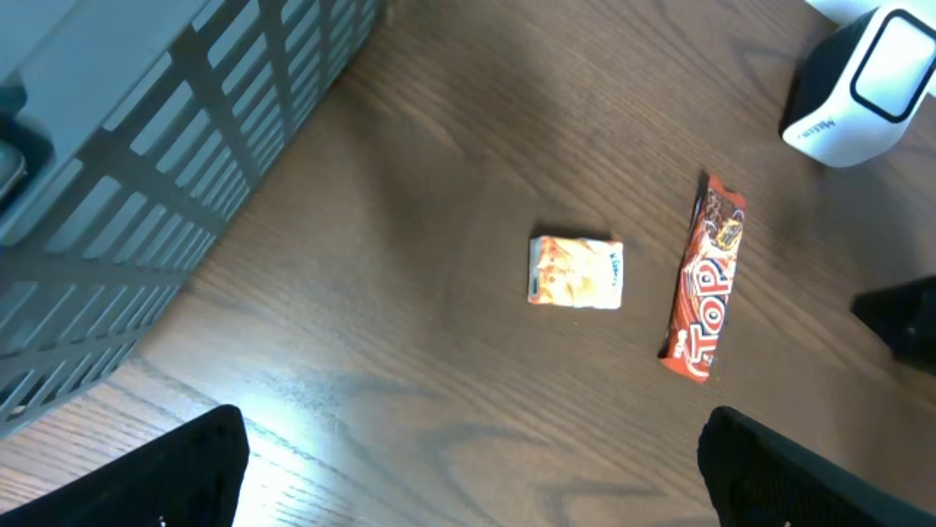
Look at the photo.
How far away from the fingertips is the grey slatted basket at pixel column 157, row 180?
6.4 in.

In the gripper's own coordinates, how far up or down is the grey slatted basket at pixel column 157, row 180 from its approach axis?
0.8 in up.

